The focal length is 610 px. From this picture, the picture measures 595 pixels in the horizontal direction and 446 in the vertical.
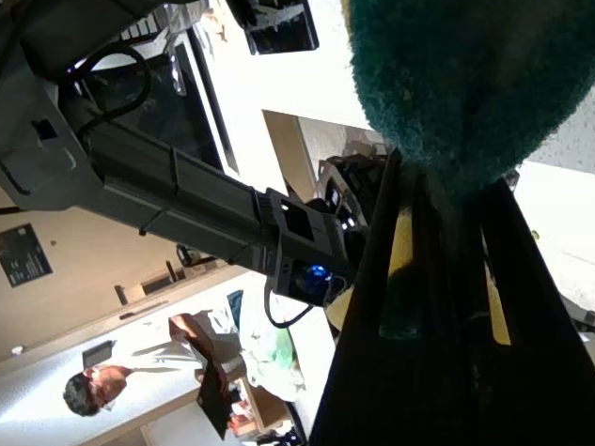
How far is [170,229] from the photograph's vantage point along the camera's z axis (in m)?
0.52

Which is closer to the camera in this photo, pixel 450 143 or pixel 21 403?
pixel 450 143

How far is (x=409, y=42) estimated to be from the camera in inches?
3.58

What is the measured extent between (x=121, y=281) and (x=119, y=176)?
3086 mm

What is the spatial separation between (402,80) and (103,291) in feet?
11.49

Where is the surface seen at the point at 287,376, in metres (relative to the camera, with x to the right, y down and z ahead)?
(-0.025, 0.424, 1.724)

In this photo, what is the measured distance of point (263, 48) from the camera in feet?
3.23

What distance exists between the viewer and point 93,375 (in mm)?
3157

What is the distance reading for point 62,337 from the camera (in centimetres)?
339.8

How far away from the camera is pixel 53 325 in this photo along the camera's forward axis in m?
3.37

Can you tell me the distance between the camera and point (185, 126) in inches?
57.01

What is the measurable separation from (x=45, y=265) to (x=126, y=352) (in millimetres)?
611

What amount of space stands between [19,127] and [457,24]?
41.0cm

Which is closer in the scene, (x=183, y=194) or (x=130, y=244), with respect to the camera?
(x=183, y=194)

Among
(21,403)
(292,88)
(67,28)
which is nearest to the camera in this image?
(67,28)

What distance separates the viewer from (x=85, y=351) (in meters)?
3.25

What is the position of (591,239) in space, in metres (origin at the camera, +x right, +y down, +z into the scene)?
(0.816, 0.050, 1.595)

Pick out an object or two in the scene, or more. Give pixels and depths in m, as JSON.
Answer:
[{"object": "sponge", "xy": [475, 14], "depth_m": 0.088}]
